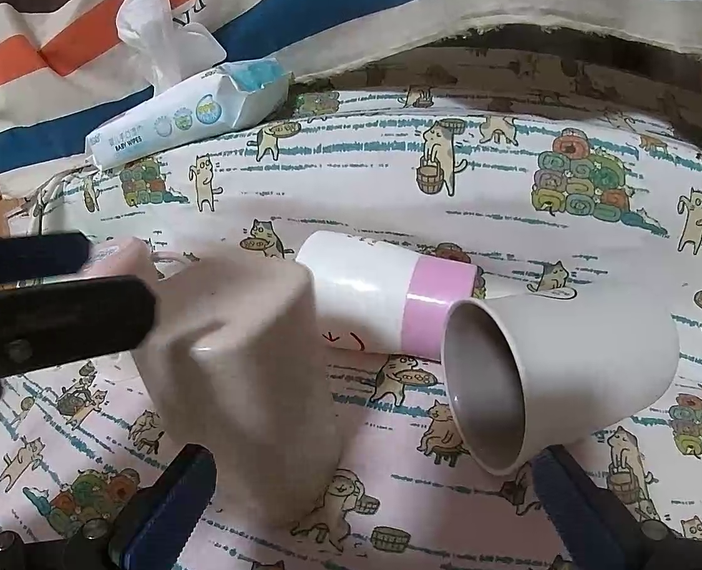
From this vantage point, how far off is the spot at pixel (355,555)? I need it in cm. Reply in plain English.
Close to 13.0 cm.

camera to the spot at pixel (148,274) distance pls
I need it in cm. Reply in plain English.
Estimated at 25.7 cm.

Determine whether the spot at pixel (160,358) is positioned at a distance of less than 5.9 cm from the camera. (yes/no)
No

